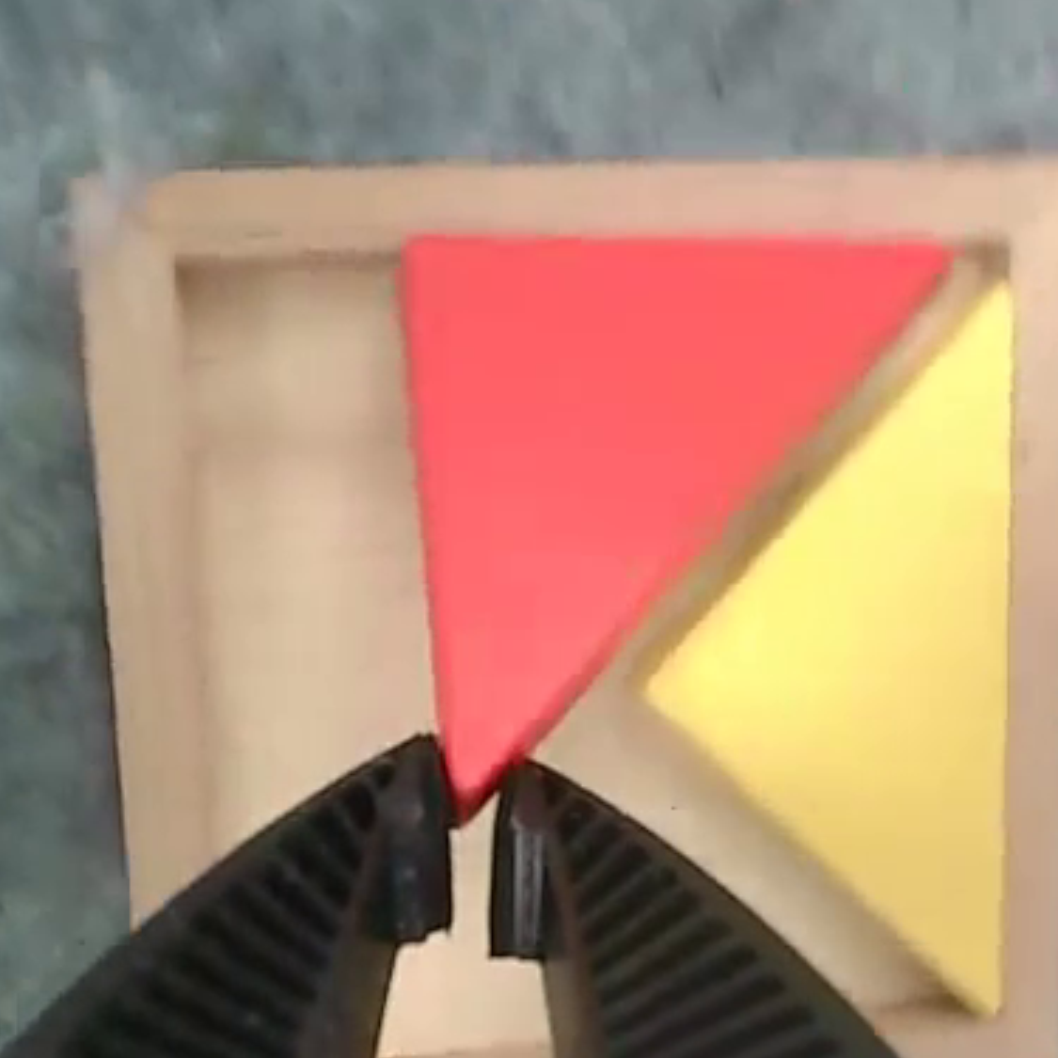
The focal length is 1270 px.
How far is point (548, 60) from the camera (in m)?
0.15
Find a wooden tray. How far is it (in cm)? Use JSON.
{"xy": [263, 557], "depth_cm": 15.7}
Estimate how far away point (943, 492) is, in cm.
16.3
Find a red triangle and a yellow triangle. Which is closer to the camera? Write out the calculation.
Red triangle: at (607, 387), depth ≈ 14.2 cm
Yellow triangle: at (839, 681), depth ≈ 16.3 cm
Comparison: 14.2 < 16.3
Closer to the camera: red triangle
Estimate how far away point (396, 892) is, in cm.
11.3
